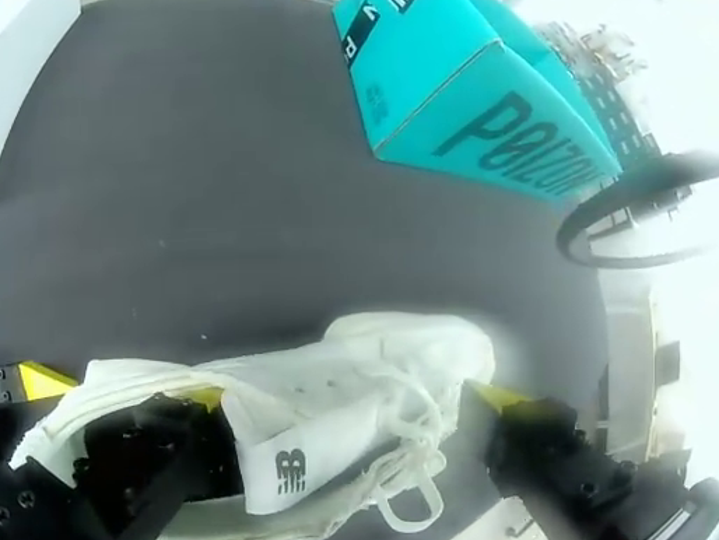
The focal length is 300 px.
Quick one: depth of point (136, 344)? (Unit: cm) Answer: about 13.8 cm
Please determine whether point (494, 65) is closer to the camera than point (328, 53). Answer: yes
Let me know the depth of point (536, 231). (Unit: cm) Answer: about 37.9 cm
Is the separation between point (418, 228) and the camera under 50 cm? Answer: yes
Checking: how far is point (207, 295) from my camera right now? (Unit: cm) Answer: about 16.8 cm
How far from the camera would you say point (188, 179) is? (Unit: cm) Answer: about 17.6 cm
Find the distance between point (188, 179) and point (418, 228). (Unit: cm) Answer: about 19.6 cm
